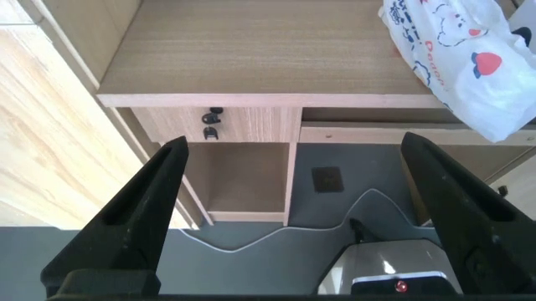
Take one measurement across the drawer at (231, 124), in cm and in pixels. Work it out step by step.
Actual size ≈ 29.9 cm
Opposite edges: (141, 124), (300, 124)
Size in pixels = 300 - 141 = 159 px
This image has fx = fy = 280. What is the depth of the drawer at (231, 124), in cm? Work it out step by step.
Depth = focal length * actual size / size in pixels = 280 * 29.9 / 159 = 52.7 cm
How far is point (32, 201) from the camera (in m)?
0.813
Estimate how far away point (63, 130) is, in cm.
52.9
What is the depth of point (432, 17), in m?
0.381
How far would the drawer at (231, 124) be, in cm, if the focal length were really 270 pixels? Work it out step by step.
Depth = focal length * actual size / size in pixels = 270 * 29.9 / 159 = 50.8 cm
